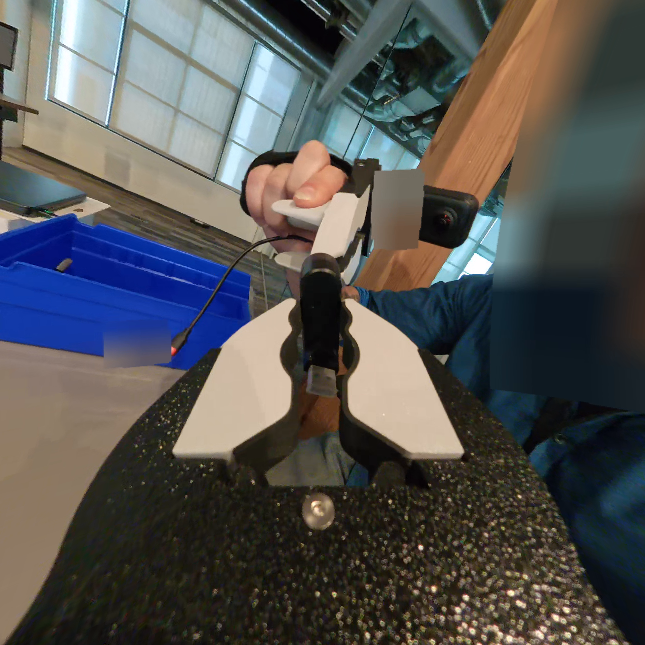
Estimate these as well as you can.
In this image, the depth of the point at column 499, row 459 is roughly 6.1 centimeters.
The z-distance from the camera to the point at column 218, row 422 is 6.9 centimeters.
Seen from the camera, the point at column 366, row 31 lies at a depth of 238.7 centimeters.
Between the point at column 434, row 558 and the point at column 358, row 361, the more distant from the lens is the point at column 358, row 361.
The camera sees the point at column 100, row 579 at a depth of 4.1 centimeters.
